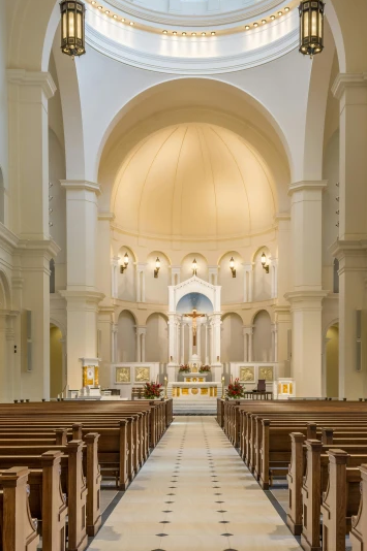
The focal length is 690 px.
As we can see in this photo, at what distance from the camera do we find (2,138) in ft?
55.8

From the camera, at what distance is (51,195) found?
26.1 m

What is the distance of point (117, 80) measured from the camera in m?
24.5

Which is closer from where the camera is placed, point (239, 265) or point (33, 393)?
point (33, 393)

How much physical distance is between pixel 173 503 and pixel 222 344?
2369 cm

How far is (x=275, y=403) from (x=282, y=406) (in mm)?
1202

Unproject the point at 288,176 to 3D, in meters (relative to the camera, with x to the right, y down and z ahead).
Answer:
(4.19, -3.91, 27.48)

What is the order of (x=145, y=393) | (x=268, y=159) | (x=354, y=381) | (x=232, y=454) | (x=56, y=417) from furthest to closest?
(x=268, y=159) > (x=145, y=393) > (x=354, y=381) > (x=232, y=454) > (x=56, y=417)

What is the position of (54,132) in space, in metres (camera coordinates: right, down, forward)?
(-4.77, -5.27, 25.78)

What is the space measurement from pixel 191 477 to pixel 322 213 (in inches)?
708

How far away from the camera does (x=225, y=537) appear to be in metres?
5.95

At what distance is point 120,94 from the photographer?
24.6 metres

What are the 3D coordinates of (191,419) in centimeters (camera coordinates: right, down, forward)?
(26, 459, 2169)

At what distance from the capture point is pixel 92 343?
24.0m

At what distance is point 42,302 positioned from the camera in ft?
57.1

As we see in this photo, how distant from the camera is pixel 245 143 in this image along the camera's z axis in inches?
1136

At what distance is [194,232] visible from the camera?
104ft

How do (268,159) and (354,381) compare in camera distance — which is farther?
(268,159)

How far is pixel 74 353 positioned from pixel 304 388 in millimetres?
7961

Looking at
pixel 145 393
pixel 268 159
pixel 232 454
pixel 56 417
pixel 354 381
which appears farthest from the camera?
pixel 268 159

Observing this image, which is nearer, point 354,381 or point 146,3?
point 354,381

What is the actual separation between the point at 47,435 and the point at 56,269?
66.1ft

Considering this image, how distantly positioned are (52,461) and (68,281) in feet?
66.2
